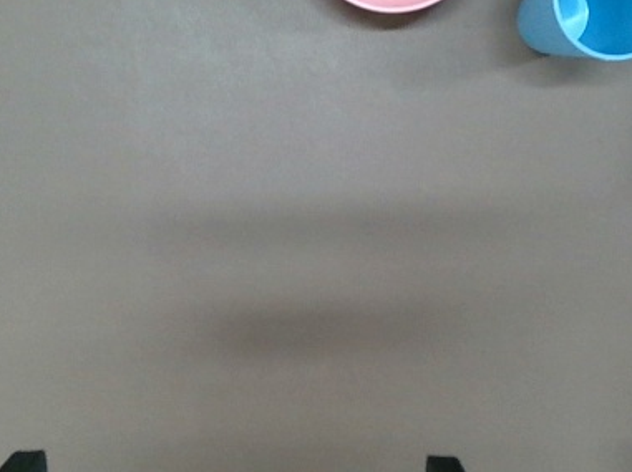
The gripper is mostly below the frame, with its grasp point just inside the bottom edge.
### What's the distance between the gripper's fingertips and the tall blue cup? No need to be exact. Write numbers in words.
four hundred forty-six millimetres

